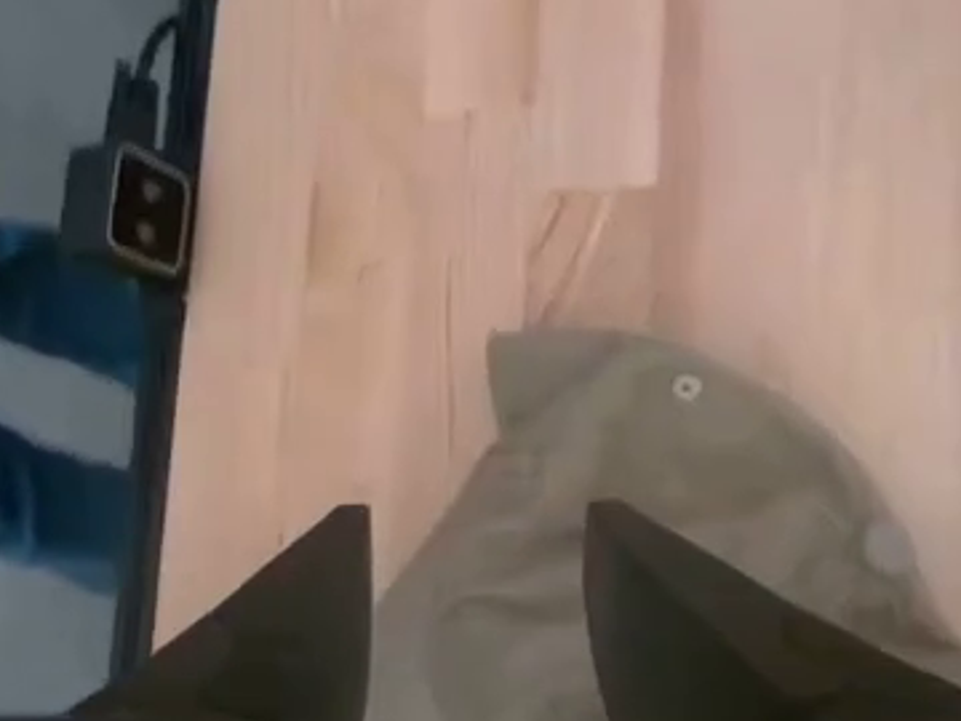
[request] gripper to the small black box at column 150, row 204 move?? left right up down fwd back
[reply] left by 11.4 cm / up by 0.3 cm / forward by 26.1 cm
